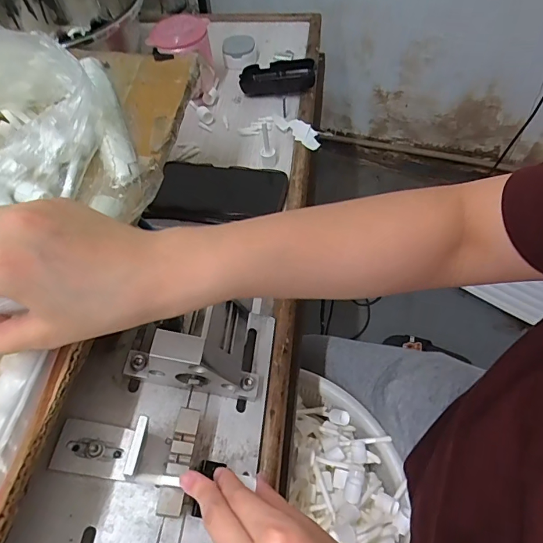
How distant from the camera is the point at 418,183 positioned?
5.195ft

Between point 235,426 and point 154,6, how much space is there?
142.0cm

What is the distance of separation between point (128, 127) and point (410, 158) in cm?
139.8

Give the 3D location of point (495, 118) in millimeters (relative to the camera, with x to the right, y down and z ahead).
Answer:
(696, -476, 1294)

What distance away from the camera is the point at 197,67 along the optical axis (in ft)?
1.378

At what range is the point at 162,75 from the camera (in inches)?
16.07

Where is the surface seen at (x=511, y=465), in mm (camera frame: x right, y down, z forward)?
(151, 122, 262)

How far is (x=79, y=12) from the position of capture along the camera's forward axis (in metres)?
0.668

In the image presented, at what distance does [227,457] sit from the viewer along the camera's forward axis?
1.086 ft

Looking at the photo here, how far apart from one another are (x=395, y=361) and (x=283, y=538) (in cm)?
37.5

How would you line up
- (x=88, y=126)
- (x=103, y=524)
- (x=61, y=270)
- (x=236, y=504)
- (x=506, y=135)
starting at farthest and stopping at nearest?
1. (x=506, y=135)
2. (x=88, y=126)
3. (x=103, y=524)
4. (x=236, y=504)
5. (x=61, y=270)

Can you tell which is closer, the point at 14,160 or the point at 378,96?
the point at 14,160

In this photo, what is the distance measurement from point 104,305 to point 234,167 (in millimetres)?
363

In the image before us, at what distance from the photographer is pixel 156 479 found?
11.22 inches

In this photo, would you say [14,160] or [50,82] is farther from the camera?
[50,82]

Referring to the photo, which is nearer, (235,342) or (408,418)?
(235,342)

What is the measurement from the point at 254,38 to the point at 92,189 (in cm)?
50.6

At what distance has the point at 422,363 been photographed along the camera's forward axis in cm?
52.9

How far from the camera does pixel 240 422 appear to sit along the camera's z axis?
34.9cm

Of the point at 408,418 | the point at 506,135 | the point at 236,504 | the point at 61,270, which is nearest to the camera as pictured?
the point at 61,270

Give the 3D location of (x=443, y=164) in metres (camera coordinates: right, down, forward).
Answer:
(0.631, -0.390, 1.524)

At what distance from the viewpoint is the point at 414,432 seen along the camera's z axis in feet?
1.569

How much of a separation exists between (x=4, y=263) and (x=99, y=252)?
1.60 inches
